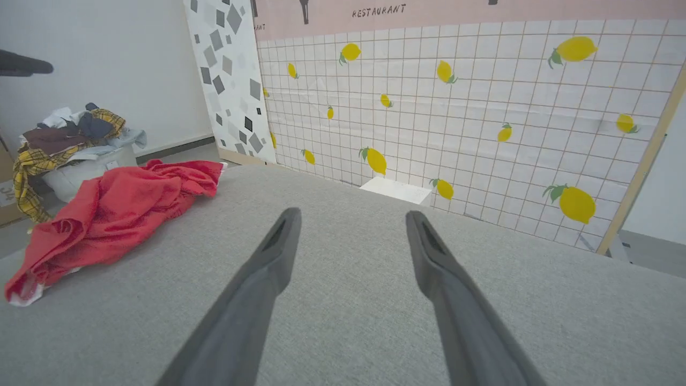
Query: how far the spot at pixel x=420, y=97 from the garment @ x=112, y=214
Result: approx. 750 millimetres
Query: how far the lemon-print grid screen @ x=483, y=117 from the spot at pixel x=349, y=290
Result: approx. 658 millimetres
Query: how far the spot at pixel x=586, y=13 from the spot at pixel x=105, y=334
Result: approx. 890 millimetres
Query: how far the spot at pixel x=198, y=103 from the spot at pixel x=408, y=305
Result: approx. 2009 millimetres
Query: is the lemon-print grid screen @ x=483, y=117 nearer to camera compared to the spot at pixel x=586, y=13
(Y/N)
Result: N
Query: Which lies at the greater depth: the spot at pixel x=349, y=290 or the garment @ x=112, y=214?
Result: the garment @ x=112, y=214
